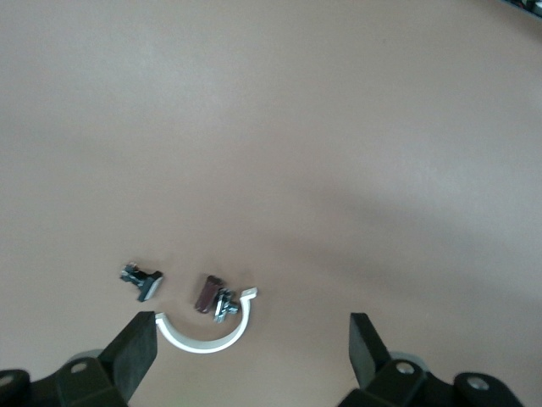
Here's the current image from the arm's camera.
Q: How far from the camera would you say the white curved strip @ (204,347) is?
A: 0.595 metres
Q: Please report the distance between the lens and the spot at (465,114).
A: 0.532 metres
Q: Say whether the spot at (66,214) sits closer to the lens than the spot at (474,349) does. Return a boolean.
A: True
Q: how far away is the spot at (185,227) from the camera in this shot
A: 0.558 metres
